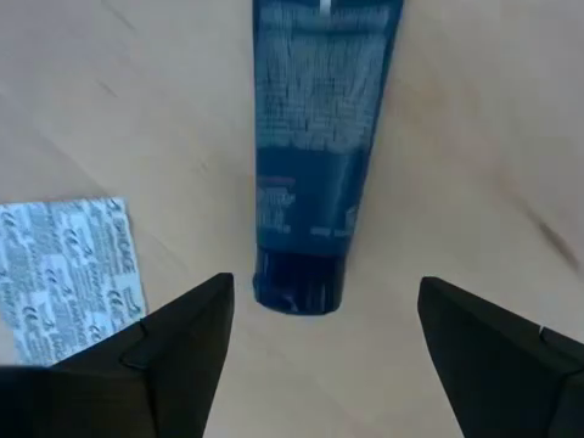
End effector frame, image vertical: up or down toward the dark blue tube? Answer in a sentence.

As shown by the wrist cam, the gripper reaches the dark blue tube in aim by moving up.

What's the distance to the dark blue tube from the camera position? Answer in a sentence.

From the look of it, the dark blue tube is 0.112 meters from the camera.

